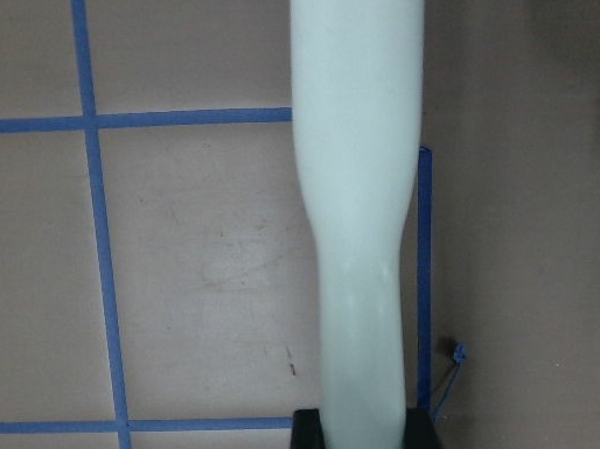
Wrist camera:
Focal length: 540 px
Operator: Which is the more distant of pixel <150, 18> and pixel <375, 238>?
Robot: pixel <150, 18>
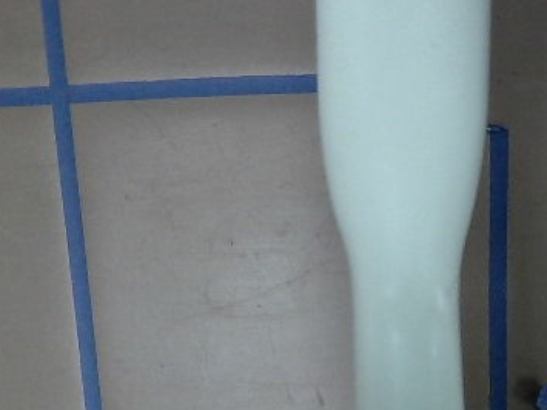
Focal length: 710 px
Operator: Which is the more distant of pixel <496, 133> and pixel <413, 93>?
Robot: pixel <496, 133>
